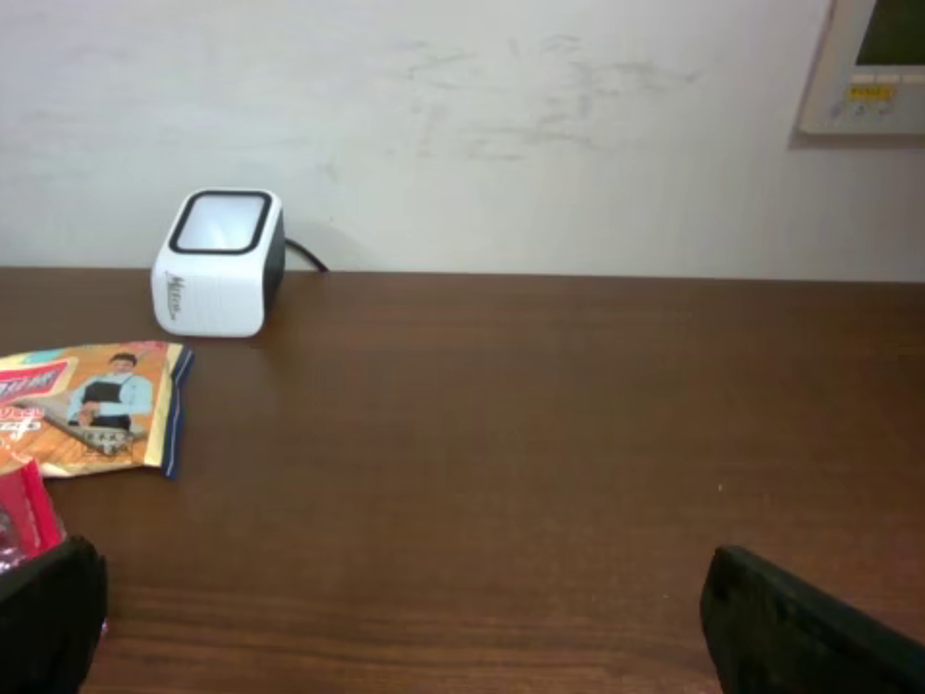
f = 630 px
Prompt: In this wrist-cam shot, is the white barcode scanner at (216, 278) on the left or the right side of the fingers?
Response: left

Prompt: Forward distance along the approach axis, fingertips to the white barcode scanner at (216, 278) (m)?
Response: 0.391

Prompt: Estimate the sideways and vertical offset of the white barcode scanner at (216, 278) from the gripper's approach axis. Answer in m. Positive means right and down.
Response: -0.146, 0.083

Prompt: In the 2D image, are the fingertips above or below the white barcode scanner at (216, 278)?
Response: below

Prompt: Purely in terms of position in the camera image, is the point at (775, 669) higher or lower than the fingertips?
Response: lower

